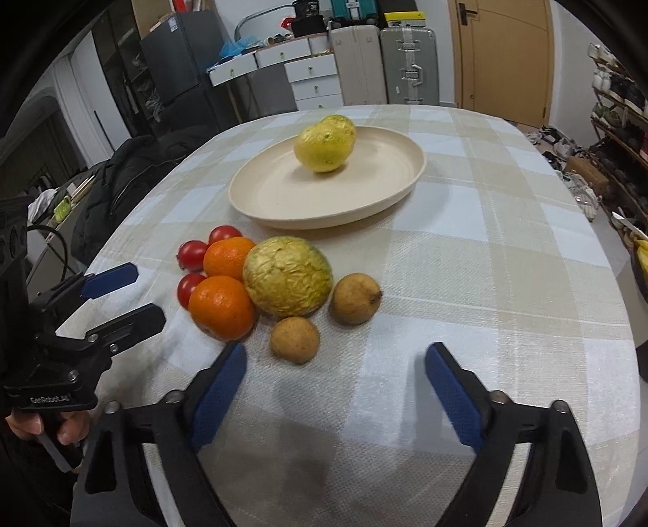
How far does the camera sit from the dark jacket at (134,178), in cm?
approx. 55 cm

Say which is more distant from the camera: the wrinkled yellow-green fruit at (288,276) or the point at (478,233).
the point at (478,233)

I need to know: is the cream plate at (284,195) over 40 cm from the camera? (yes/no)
no

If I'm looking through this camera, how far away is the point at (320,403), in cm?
approx. 12 cm

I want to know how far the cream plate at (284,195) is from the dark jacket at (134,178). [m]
approx. 0.70 m

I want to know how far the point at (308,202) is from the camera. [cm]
approx. 22 cm

